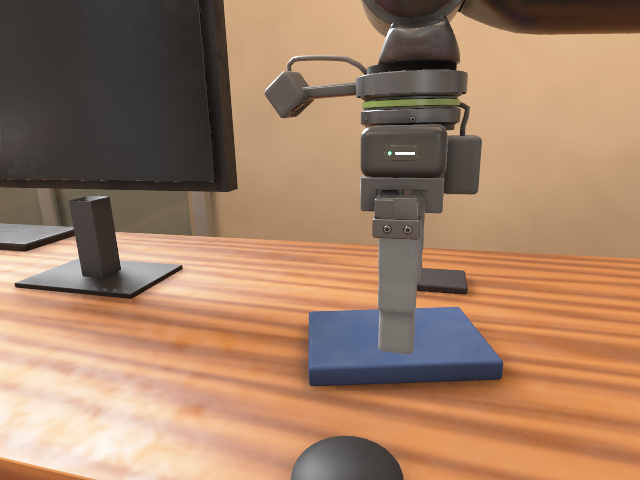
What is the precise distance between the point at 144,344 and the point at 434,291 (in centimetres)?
46.5

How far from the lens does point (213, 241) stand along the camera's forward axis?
3.568 feet

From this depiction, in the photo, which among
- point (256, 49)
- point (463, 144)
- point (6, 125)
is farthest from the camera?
point (256, 49)

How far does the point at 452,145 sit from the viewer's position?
0.262 meters

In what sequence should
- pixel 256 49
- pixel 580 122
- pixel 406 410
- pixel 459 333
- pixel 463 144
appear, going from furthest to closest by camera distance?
pixel 256 49 → pixel 580 122 → pixel 459 333 → pixel 406 410 → pixel 463 144

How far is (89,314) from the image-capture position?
679mm

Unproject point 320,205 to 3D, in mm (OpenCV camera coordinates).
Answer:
(2, -161, 1978)

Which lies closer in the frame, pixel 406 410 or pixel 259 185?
pixel 406 410

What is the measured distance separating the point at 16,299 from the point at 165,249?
333 millimetres

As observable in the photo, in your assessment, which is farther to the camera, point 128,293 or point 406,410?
point 128,293

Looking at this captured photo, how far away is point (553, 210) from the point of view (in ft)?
5.650

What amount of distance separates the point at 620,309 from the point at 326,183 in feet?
4.627

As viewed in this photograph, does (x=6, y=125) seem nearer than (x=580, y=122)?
Yes

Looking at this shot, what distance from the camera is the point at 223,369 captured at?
0.517 m

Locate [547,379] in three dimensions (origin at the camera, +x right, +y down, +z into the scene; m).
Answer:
(0.258, 0.158, 0.482)

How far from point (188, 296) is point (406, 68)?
60.2cm

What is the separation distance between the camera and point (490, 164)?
173.9 cm

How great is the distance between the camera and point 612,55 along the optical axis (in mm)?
1535

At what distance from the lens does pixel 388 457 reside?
1.104ft

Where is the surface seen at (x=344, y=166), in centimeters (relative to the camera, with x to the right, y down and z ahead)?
(11.0, -32.9, 190.0)

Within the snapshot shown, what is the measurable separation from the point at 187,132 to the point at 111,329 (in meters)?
0.324

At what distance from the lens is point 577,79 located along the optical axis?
158.2 centimetres

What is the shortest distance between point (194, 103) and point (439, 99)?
510 millimetres
